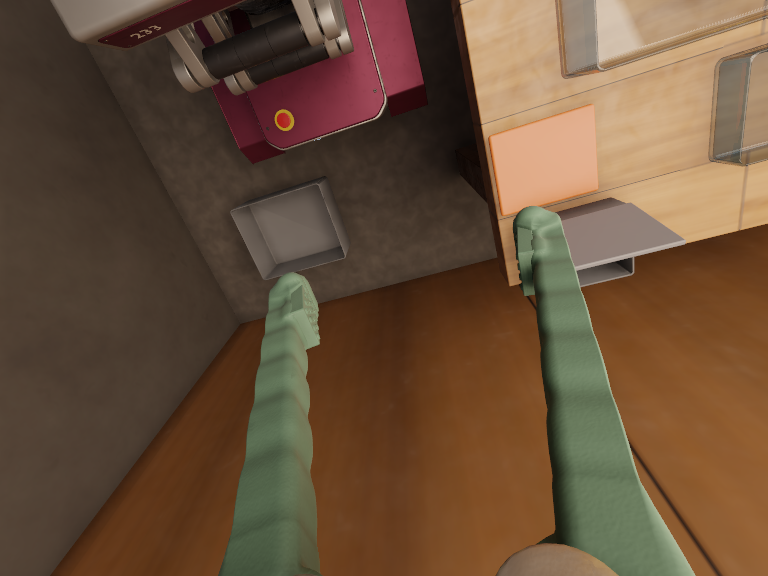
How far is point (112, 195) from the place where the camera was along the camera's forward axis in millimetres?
1019

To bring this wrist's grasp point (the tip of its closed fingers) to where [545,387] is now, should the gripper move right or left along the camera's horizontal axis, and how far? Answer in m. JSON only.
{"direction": "right", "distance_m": 0.023}

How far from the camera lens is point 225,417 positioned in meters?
0.940

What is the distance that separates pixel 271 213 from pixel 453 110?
0.686 metres

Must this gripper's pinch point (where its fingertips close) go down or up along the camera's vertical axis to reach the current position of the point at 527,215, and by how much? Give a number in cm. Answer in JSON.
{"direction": "up", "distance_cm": 1.8}

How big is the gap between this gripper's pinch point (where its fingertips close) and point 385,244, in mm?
1132

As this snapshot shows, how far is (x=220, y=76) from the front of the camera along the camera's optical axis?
22.14 inches

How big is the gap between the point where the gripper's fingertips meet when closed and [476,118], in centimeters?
39.1

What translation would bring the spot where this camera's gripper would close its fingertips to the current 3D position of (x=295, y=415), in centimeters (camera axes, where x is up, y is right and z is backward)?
(-4.4, -3.4, 8.1)

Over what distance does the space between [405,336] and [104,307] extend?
0.780 meters

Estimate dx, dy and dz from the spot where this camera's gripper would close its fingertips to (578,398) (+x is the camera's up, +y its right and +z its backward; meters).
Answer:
(-0.033, 0.026, 0.103)

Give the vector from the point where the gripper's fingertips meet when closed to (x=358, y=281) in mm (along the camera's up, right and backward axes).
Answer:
(13, -108, -1192)

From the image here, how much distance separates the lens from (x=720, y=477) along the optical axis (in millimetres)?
488

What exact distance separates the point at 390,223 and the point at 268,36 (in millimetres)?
773

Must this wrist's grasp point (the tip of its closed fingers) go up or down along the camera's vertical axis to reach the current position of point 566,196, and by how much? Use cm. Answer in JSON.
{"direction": "up", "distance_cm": 11.3}

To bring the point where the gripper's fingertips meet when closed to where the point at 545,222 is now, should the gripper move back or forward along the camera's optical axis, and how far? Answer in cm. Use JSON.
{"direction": "back", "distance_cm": 3.0}

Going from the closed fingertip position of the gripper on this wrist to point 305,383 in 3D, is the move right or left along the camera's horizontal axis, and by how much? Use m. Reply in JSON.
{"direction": "left", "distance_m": 0.037}

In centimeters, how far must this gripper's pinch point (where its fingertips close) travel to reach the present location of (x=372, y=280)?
118.9

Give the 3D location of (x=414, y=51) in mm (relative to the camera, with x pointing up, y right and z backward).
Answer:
(570, 74, -869)

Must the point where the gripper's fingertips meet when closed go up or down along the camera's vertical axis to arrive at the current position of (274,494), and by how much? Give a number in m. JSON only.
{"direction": "down", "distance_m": 0.052}
